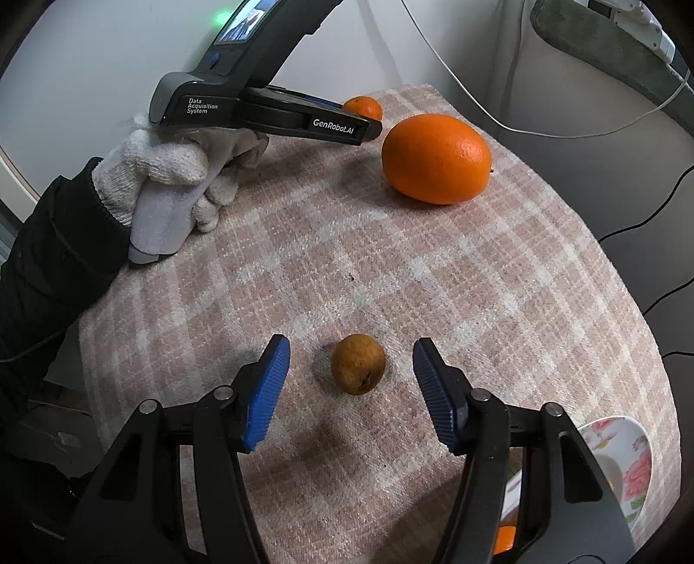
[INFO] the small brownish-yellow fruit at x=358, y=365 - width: 1.1 inches
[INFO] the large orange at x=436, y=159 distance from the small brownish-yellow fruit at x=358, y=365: 4.8 inches
